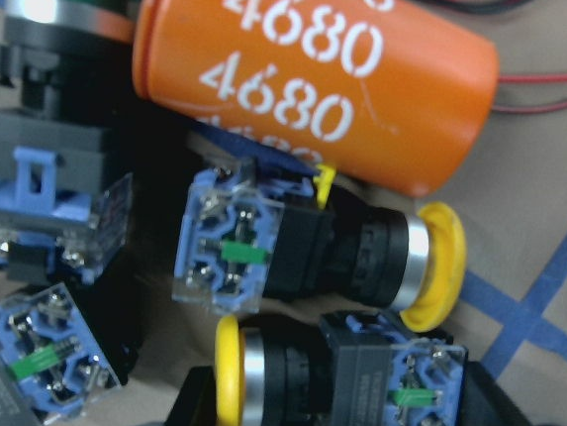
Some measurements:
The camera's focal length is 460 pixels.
What's the range from the camera to the spot at column 515, row 284?
(1) 16.6 cm
(2) 43.7 cm
(3) 26.9 cm
(4) 10.2 cm
Answer: (1)
how far the spot at column 363, row 385 from the spot at column 392, row 244
(1) 7.4 cm
(2) 4.1 cm
Answer: (2)
So how much further back is the spot at column 363, row 385 than the spot at column 271, row 43, then?
(1) 4.9 cm
(2) 9.4 cm
(3) 2.6 cm
(4) 1.4 cm
Answer: (3)
Estimate the camera's range to the spot at column 372, row 166.
(1) 6.9 cm
(2) 2.3 cm
(3) 3.9 cm
(4) 12.0 cm
Answer: (4)
What is the depth value of the spot at column 392, row 244?
(1) 22.2 cm
(2) 65.7 cm
(3) 12.9 cm
(4) 38.2 cm
Answer: (3)
